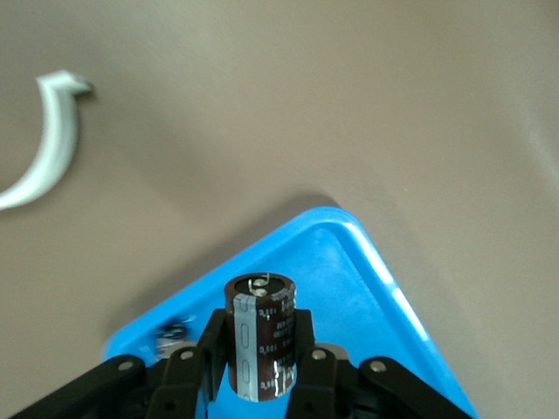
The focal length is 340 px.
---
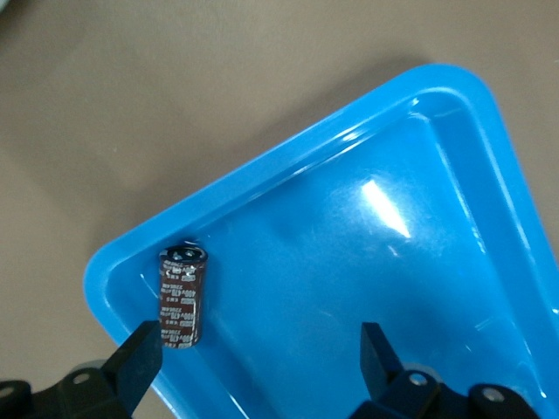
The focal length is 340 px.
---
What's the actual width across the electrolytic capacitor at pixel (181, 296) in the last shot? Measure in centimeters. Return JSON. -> {"estimate_cm": 2.6}
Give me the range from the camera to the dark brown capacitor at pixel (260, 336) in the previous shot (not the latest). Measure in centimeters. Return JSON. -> {"estimate_cm": 12.8}
